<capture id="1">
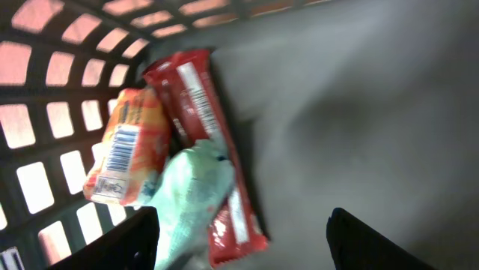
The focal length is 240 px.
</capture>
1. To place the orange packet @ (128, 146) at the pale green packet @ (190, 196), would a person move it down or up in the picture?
down
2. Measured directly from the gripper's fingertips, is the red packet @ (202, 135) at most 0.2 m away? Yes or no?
yes
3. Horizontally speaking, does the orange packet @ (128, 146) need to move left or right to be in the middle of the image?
right
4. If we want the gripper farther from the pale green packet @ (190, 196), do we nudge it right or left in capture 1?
right
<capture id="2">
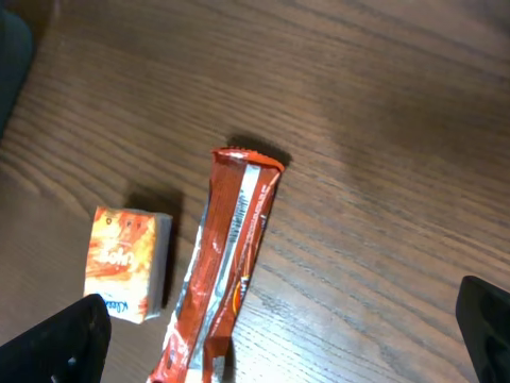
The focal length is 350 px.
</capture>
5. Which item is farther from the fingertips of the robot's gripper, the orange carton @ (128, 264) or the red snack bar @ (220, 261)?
orange carton
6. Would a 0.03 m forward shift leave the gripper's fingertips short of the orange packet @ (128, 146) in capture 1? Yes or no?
yes
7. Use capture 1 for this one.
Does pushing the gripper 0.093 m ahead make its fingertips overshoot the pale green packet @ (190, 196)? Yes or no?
yes
